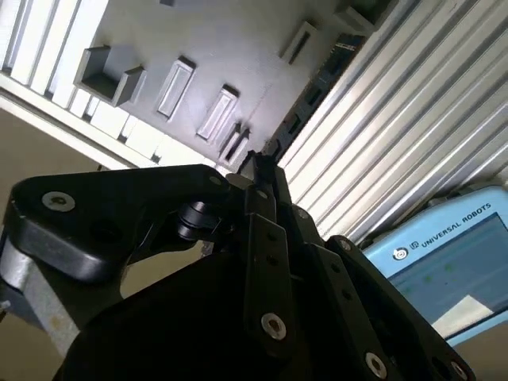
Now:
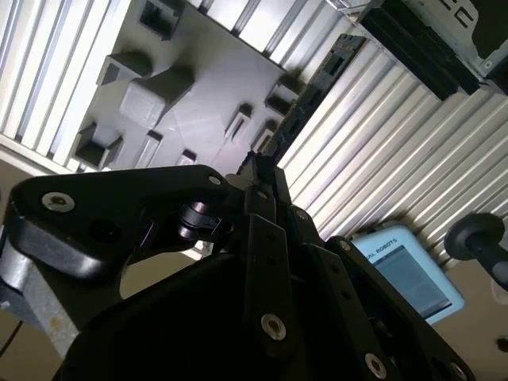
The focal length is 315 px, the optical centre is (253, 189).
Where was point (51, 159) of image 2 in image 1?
[50, 99]
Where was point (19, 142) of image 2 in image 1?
[8, 75]
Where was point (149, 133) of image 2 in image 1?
[180, 59]
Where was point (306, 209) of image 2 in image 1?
[372, 167]
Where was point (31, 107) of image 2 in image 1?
[22, 24]
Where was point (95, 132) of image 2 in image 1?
[107, 59]
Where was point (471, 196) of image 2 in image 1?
out of view
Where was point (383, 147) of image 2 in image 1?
[481, 82]
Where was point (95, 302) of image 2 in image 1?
on the gripper
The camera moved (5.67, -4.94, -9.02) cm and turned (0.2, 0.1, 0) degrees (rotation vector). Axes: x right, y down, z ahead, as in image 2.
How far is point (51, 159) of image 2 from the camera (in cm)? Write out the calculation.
Same point in image 1: (50, 99)
Lens distortion: small
With the camera's turn undone = (50, 99) rotated by (-0.2, -0.1, 0) degrees = (49, 100)
Shift in y = 100 - 159 = -59 px
Pixels from centre = 100 - 189 = -89 px
Depth = (focal length × move down - pixels from centre × move ahead) / shift = (315 × (-4.94) - (-89) × (-9.02)) / (-59) = (-1556.1 - 802.78) / (-59) = -2358.88 / (-59) = 40.0 cm
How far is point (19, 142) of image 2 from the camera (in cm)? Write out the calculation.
Same point in image 1: (8, 75)
Lens distortion: small
With the camera's turn undone = (8, 75) rotated by (-0.2, -0.1, 0) degrees = (7, 76)
Shift in y = 76 - 142 = -66 px
Pixels from centre = 76 - 189 = -113 px
Depth = (focal length × move down - pixels from centre × move ahead) / shift = (315 × (-4.94) - (-113) × (-9.02)) / (-66) = (-1556.1 - 1019.26) / (-66) = -2575.36 / (-66) = 39.0 cm
